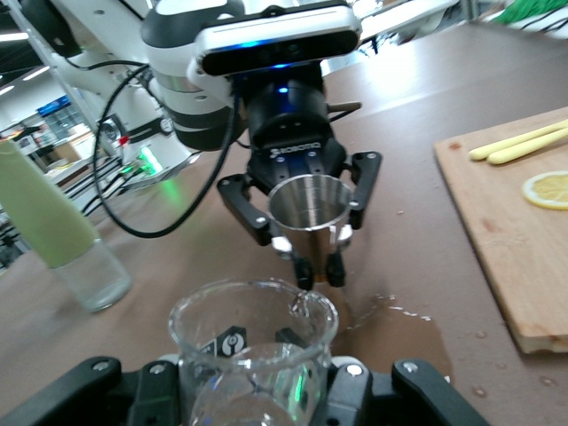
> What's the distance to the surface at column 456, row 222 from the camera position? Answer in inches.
Maybe 13.7 in.
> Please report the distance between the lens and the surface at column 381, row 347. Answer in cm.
Looks like 25.9 cm.
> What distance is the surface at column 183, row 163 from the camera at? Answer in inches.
Looks like 41.0 in.
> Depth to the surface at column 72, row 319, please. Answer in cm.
I'd say 47.7 cm.
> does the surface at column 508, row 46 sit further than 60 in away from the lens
No
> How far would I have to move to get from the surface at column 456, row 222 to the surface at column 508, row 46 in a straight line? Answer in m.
Estimated: 0.705 m.
